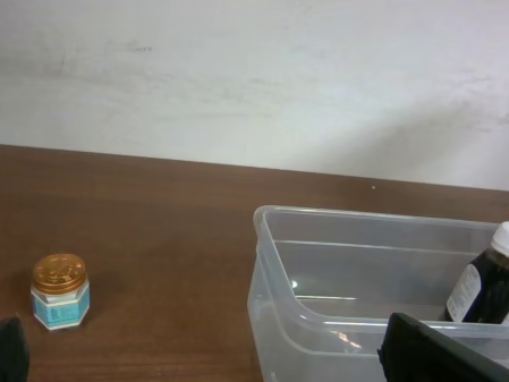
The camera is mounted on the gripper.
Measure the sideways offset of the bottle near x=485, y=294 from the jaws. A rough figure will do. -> 24 cm right
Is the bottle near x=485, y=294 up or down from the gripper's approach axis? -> down
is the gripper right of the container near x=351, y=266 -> nope
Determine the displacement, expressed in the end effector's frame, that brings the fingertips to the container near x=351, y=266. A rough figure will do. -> 14 cm right, 13 cm down, 22 cm forward
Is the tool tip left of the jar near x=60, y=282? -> nope
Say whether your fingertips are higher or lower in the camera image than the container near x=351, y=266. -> lower
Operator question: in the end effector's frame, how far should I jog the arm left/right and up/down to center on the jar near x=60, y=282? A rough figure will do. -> 11 cm left, 10 cm down
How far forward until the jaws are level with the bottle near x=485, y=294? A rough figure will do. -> 18 cm
